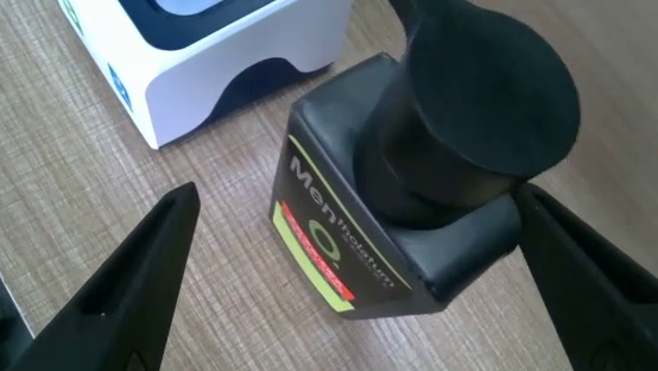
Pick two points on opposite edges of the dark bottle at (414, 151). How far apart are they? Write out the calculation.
Real size ≈ 6.4 cm
Edges: (335, 77), (515, 245)
Size in pixels = √((515 - 335)² + (245 - 77)²) = 246 px
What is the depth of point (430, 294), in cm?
9.3
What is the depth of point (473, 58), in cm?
6.6
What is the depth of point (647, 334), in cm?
6.8
